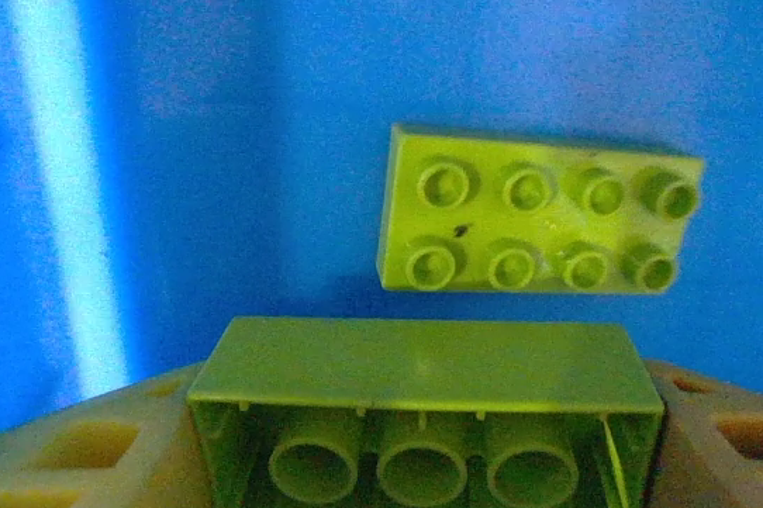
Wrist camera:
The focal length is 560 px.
Operator: vertical distance from gripper axis to the held lime brick located at <425, 370> (end-effector frame), in inches?
Robot: up by 0.6in
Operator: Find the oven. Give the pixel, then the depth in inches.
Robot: not visible
